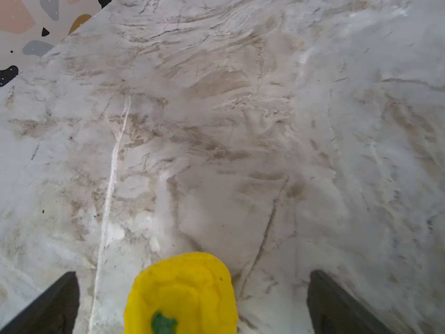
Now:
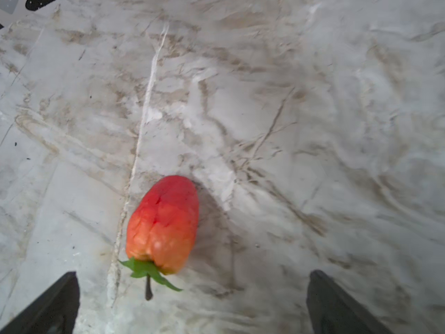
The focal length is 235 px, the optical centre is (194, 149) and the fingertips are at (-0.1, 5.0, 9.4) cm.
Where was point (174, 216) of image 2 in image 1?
out of view
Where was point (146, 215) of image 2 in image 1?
out of view
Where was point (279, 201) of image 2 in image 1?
out of view
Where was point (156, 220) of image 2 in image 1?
out of view
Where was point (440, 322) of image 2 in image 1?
out of view
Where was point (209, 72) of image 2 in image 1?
[179, 164]
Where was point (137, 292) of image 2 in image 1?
out of view
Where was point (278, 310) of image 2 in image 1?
out of view
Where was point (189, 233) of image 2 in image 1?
out of view
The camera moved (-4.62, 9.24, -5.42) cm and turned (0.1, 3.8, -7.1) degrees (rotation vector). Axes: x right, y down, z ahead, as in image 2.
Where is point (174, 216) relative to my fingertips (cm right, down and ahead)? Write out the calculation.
Same point in image 1: out of view, so can't triangulate
Depth ≈ 16.1 cm
Right of the camera ≈ -1.4 cm
Down from the camera ≈ 4.3 cm
From the fingertips = (right, down, depth) - fingertips = (-1.4, 4.3, 16.1) - (-0.1, 5.0, 9.4) = (-1.3, -0.7, 6.7) cm
Would the fingertips close on that exact spot? no
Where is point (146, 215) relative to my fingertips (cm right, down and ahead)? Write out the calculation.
Same point in image 1: out of view, so can't triangulate
Depth ≈ 16.2 cm
Right of the camera ≈ -3.3 cm
Down from the camera ≈ 4.3 cm
From the fingertips = (right, down, depth) - fingertips = (-3.3, 4.3, 16.2) - (-0.1, 5.0, 9.4) = (-3.2, -0.7, 6.8) cm
Would the fingertips close on that exact spot? no
